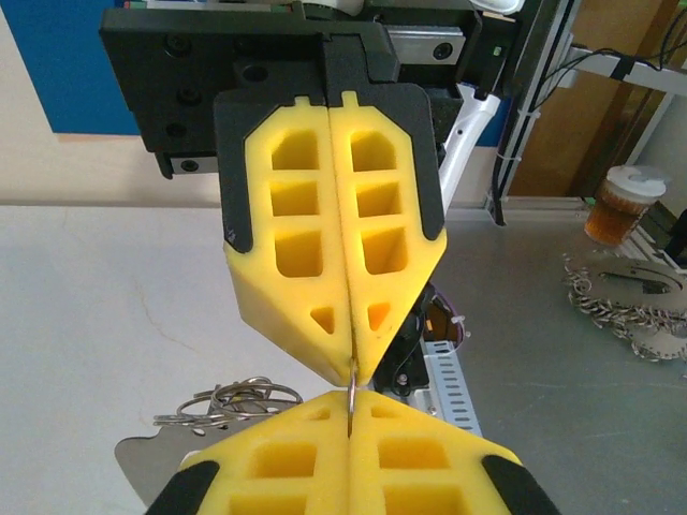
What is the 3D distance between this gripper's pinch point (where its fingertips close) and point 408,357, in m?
0.474

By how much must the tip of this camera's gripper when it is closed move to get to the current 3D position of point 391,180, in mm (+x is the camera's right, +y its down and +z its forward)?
(9, -52, 3)

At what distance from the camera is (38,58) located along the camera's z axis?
623 millimetres

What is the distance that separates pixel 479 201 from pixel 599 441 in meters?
0.476

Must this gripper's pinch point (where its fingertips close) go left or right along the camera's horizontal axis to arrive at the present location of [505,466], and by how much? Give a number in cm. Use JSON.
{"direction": "right", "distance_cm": 2.2}

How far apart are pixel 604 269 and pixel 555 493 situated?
0.378 m

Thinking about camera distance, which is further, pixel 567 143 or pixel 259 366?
pixel 567 143

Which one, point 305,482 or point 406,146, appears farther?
point 406,146

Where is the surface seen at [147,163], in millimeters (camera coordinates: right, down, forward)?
(-348, -165, 744)

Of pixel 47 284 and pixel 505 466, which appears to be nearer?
pixel 505 466

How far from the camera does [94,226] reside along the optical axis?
2.360 feet

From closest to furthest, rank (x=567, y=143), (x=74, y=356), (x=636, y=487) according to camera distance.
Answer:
(x=636, y=487) < (x=74, y=356) < (x=567, y=143)

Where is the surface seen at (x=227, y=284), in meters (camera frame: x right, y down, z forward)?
(-0.178, 0.042, 0.641)

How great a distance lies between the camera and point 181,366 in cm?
53.2

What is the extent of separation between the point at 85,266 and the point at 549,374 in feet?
2.280

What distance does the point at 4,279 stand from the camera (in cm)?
61.8

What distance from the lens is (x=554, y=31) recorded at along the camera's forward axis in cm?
61.5

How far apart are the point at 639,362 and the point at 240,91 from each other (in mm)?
678

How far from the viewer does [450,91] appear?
140 millimetres

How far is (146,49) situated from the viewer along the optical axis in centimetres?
9.8

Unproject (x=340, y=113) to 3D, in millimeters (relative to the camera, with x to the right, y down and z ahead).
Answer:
(-1, -33, 97)

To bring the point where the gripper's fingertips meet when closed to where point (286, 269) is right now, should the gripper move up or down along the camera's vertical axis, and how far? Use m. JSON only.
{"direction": "up", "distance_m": 0.032}

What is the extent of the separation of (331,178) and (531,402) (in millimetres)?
533

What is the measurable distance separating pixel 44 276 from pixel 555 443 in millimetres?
736

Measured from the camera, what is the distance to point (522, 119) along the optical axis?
0.706 meters

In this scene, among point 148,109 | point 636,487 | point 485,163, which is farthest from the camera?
point 485,163

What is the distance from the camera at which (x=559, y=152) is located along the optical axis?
1.021 meters
